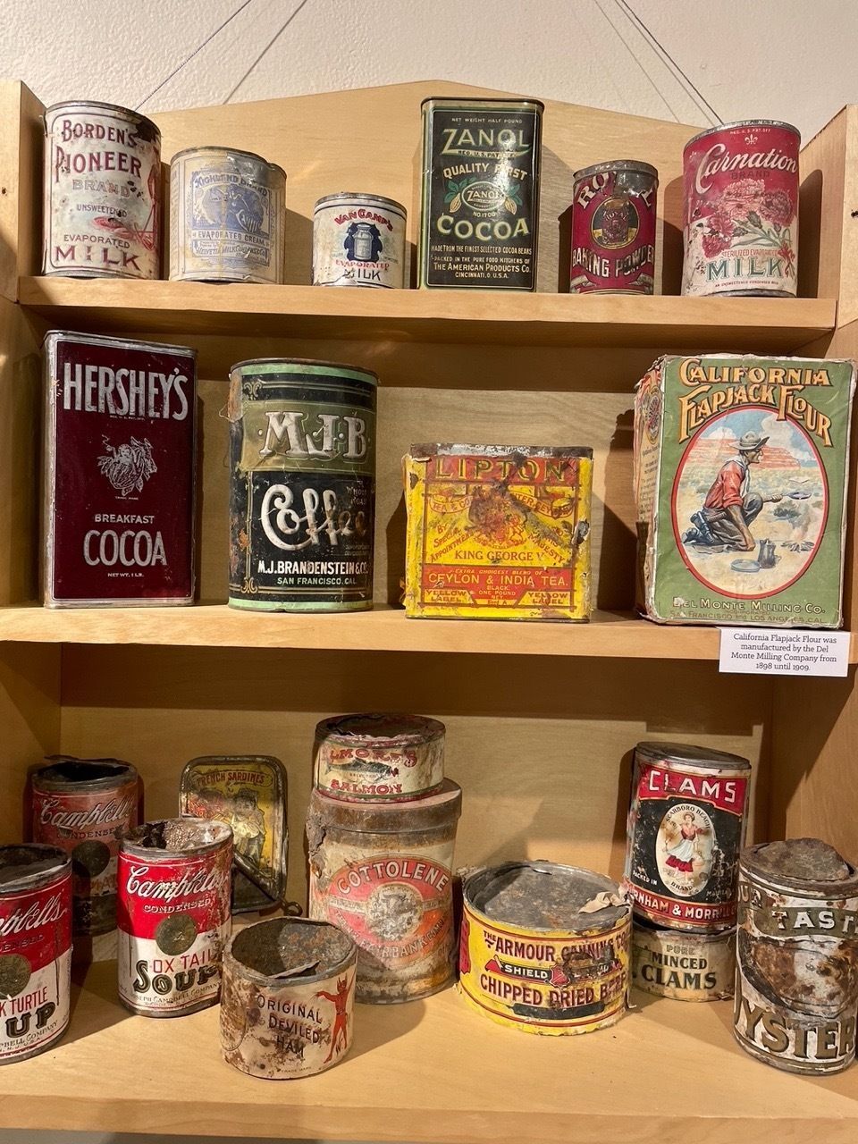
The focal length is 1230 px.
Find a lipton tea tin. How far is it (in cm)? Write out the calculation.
Location: (497, 532)
Edge pixels: (409, 516), (588, 548)
Span in the image = √((588 − 409)² + (548 − 516)²) = 182 px
True span ≈ 10.4 cm
Depth = focal length × true span ÷ span in the image = 1230 × 10.4 ÷ 182 = 70.3 cm
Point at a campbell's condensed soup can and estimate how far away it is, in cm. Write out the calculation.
Location: (172, 914)
Edge pixels: (164, 1015), (182, 818)
Span in the image = √((182 − 164)² + (1015 − 818)²) = 198 px
True span ≈ 11.3 cm
Depth = focal length × true span ÷ span in the image = 1230 × 11.3 ÷ 198 = 70.2 cm
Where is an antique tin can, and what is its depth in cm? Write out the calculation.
Location: (119, 472)
Edge pixels: (117, 339), (119, 607)
Span in the image = √((119 − 117)² + (607 − 339)²) = 268 px
True span ≈ 15.8 cm
Depth = focal length × true span ÷ span in the image = 1230 × 15.8 ÷ 268 = 72.5 cm
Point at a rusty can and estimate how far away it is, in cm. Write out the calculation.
Location: (389, 887)
Edge pixels: (373, 804), (409, 999)
Span in the image = √((409 − 373)² + (999 − 804)²) = 198 px
True span ≈ 11.6 cm
Depth = focal length × true span ÷ span in the image = 1230 × 11.6 ÷ 198 = 72.1 cm
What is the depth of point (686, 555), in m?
0.700
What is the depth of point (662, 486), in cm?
70.1
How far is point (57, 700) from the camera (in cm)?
82.5
